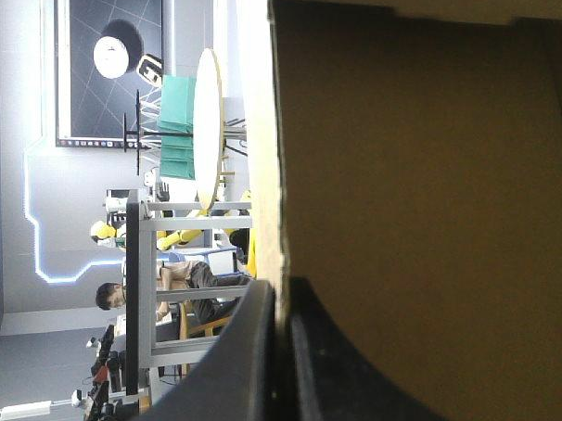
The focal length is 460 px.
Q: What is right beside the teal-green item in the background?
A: A white, round-edged tabletop
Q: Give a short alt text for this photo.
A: Sideways workshop view beside a large brown panel
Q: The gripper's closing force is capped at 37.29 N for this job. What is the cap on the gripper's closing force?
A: 37.29 N
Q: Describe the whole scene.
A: A large, plain brown surface fills the right side of the view, with a dark gripper part at the bottom. On the left, the room appears turned sideways, with a seated person, a metal frame, yellow equipment, a table and a glowing light strip along the wall.
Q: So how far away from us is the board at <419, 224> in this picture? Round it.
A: 17 centimetres
